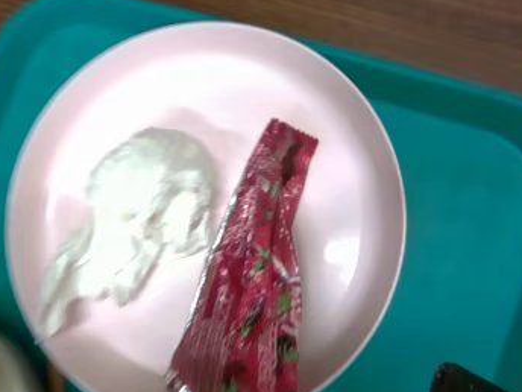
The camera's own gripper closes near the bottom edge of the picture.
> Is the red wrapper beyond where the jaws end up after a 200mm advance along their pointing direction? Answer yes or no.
No.
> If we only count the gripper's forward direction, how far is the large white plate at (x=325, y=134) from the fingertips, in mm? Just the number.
146
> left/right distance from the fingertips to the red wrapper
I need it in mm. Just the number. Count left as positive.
-20
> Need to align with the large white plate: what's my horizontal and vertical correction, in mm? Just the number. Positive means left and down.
(-57, -9)
